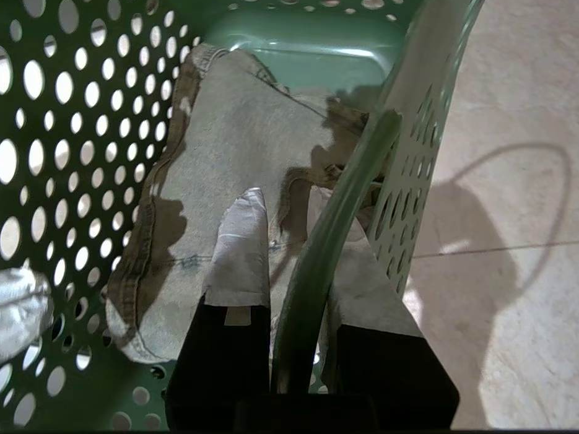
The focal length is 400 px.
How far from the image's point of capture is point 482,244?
60.0 cm

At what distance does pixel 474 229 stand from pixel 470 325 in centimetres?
14.0

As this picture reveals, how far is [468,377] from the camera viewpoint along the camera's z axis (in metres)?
0.603

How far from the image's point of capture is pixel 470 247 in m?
0.602

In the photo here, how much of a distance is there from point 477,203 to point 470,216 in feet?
0.066

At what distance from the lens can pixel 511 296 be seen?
598 millimetres

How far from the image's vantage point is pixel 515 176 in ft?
1.947

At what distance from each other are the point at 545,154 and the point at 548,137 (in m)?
0.024

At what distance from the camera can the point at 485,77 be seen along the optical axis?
1.957ft

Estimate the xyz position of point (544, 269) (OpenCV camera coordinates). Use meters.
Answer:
(0.358, 0.075, 0.593)

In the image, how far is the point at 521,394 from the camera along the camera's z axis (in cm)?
59.9

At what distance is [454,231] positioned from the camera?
0.604 metres

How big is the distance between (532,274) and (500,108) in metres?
0.241

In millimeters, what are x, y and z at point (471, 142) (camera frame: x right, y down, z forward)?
(261, -108, 601)

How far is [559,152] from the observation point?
1.923ft

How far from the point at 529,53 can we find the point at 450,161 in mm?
176

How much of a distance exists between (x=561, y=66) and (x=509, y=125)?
0.320 ft

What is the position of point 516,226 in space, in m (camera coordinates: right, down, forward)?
(0.320, 0.013, 0.594)
